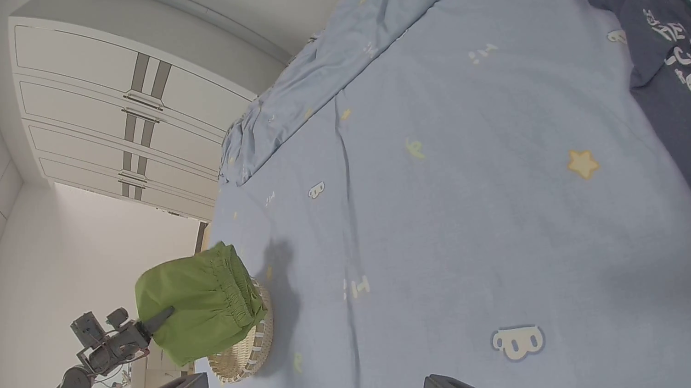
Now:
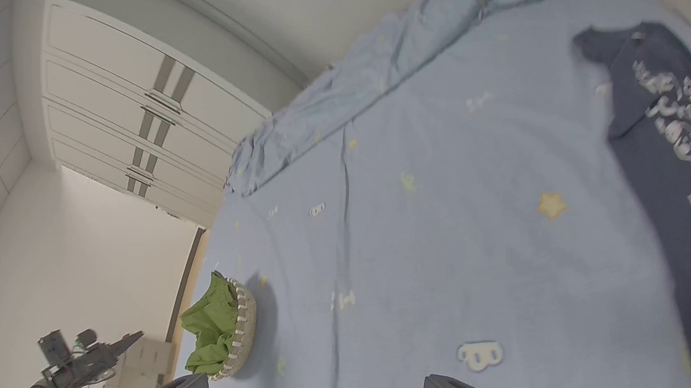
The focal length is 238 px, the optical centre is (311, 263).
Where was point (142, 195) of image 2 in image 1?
[138, 198]
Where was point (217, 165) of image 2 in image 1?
[209, 157]
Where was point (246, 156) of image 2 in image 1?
[236, 143]
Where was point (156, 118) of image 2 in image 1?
[139, 119]
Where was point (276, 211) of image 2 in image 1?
[274, 197]
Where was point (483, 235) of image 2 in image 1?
[509, 203]
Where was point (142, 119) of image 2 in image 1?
[125, 122]
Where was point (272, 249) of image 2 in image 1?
[275, 238]
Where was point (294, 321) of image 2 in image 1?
[306, 314]
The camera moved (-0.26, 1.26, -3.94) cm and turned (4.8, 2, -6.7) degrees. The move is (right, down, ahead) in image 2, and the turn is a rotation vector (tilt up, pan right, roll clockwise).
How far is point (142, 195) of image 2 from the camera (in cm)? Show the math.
Same point in image 1: (138, 198)
Lens distortion: too large to triangulate
Estimated depth ≈ 191.1 cm
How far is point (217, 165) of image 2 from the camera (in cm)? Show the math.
Same point in image 1: (209, 157)
Lens distortion: too large to triangulate
Estimated depth ≈ 156.0 cm
